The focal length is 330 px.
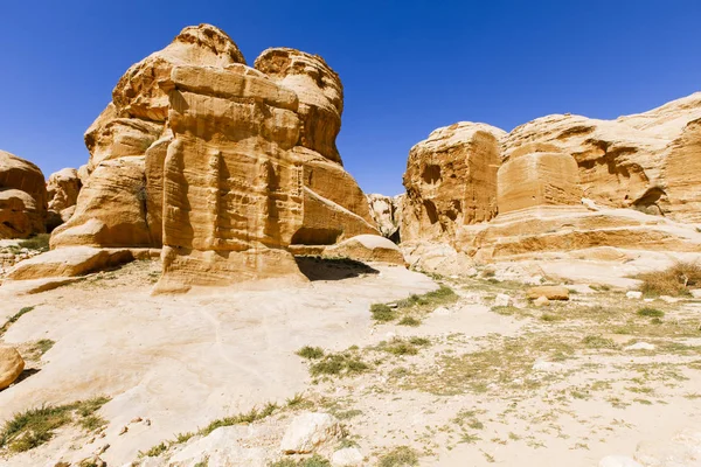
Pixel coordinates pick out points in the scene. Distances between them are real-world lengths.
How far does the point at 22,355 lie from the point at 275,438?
21.3ft

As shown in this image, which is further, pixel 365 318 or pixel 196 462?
pixel 365 318

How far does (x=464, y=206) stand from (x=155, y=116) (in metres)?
21.5

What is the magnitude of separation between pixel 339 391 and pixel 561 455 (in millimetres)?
2718

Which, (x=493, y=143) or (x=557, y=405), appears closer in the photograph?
(x=557, y=405)

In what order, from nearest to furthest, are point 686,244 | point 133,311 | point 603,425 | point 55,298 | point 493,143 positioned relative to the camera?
point 603,425 → point 133,311 → point 55,298 → point 686,244 → point 493,143

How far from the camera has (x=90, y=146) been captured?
79.6ft

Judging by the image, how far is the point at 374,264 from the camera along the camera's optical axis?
16938 mm

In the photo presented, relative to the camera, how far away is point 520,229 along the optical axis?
19.1 m

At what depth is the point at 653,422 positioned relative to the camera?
2908 millimetres

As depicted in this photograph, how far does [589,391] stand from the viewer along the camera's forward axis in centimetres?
366

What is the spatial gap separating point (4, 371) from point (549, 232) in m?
20.1

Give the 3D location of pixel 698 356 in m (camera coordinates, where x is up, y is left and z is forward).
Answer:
(-1.74, -4.90, 4.66)

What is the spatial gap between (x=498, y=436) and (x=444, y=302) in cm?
744

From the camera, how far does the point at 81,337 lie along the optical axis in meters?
6.80

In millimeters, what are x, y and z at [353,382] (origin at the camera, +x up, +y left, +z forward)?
(-2202, -43, 4879)

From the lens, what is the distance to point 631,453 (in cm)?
248

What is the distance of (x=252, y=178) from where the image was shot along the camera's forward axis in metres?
11.8

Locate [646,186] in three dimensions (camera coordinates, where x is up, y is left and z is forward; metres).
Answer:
(2.72, -17.04, 18.98)

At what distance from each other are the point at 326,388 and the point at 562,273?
13561mm

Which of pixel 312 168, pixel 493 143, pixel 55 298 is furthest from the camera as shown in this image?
pixel 493 143

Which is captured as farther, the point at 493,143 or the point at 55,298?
the point at 493,143

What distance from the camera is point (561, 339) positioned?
20.7 ft
